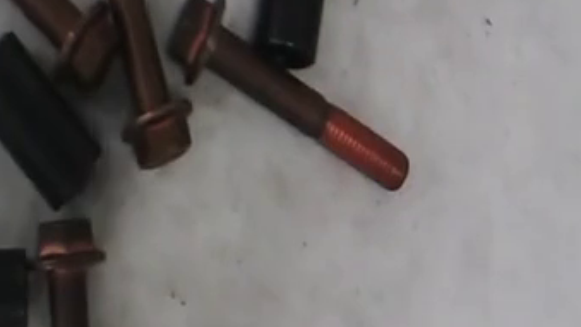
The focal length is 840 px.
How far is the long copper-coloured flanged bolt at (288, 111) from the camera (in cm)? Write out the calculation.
Real size ≈ 5.9 cm
Edge pixels: (180, 18), (355, 169)
Apparent size = sqrt((355 - 180)^2 + (169 - 18)^2) = 231 px
Distance = focal length * real size / apparent size = 840 * 5.9 / 231 = 21.5 cm
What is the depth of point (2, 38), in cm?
19.5
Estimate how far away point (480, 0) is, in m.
0.23
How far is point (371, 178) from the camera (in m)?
0.22
